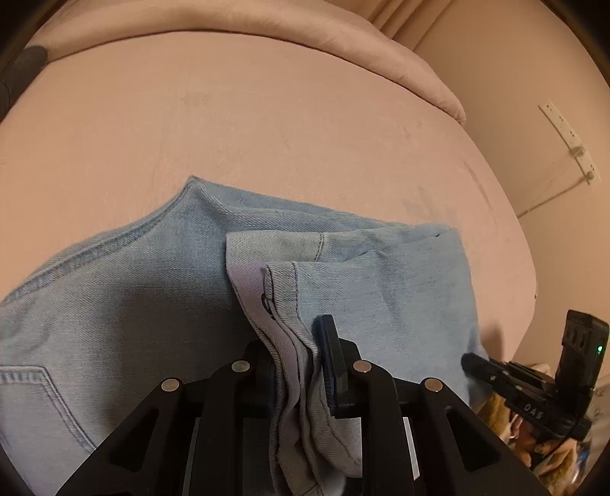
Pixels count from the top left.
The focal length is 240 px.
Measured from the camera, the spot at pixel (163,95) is 15.4cm away.
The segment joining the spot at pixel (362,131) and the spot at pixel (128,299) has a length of 27.5cm.
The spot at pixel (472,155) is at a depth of 46.7cm.
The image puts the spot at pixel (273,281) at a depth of 11.3cm.
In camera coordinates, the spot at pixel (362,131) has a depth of 24.5cm.
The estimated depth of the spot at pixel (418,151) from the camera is 29.0cm.
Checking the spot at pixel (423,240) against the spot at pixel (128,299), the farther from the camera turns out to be the spot at pixel (423,240).
